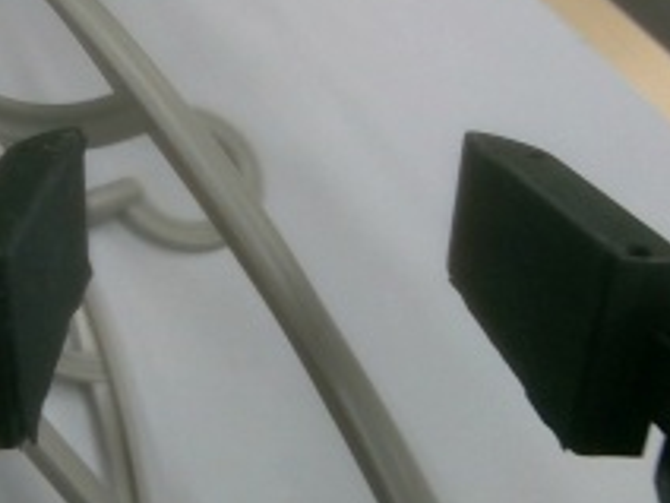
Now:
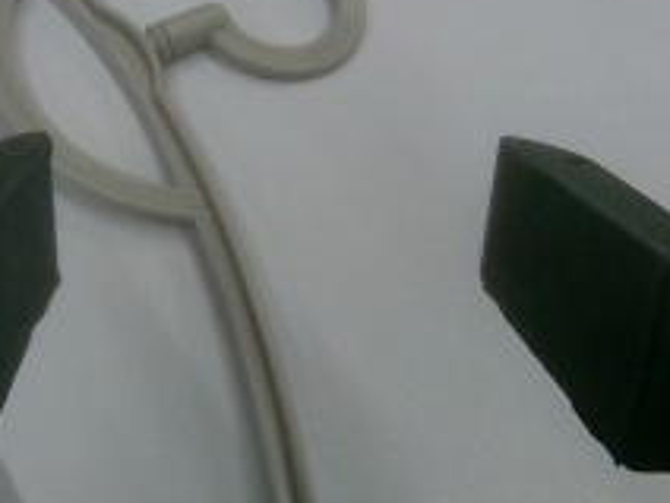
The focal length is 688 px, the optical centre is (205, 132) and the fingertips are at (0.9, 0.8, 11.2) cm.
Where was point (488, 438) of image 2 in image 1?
out of view
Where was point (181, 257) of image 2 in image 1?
[78, 417]
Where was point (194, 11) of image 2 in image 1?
[113, 184]
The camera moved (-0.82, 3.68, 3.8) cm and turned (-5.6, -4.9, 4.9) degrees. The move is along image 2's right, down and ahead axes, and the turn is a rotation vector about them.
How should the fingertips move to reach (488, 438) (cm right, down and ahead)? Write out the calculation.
In image 1: out of view, so can't triangulate
Estimated depth ≈ 17.8 cm
Right of the camera = (x - centre x) * depth / focal length = (488 - 205) * 17.8 / 688 = 7.3 cm
Down from the camera = (y - centre y) * depth / focal length = (438 - 132) * 17.8 / 688 = 7.9 cm
Offset = (right, down, depth) - fingertips = (7.3, 7.9, 17.8) - (0.9, 0.8, 11.2) = (6.4, 7.1, 6.6) cm
If I closed now, would that point be between the fingertips? no
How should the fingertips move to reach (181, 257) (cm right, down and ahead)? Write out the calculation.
In image 1: (78, 417)
Lens distortion: small
Corrected for the turn = (78, 417) rotated by (5.6, 4.9, -4.9) degrees = (162, 345)
Shift in y = 345 - 257 = 88 px
Pixels from centre = 345 - 132 = 213 px
Depth = (focal length * move down - pixels from centre * move ahead) / shift = (688 * 3.68 - 213 * 3.8) / 88 = (2531.84 - 809.4) / 88 = 1722.44 / 88 = 19.6 cm
Right of the camera = (x - centre x) * depth / focal length = (181 - 205) * 19.6 / 688 = -0.7 cm
Down from the camera = (y - centre y) * depth / focal length = (257 - 132) * 19.6 / 688 = 3.6 cm
Offset = (right, down, depth) - fingertips = (-0.7, 3.6, 19.6) - (0.9, 0.8, 11.2) = (-1.6, 2.8, 8.4) cm
If I closed now, would that point be between the fingertips? no
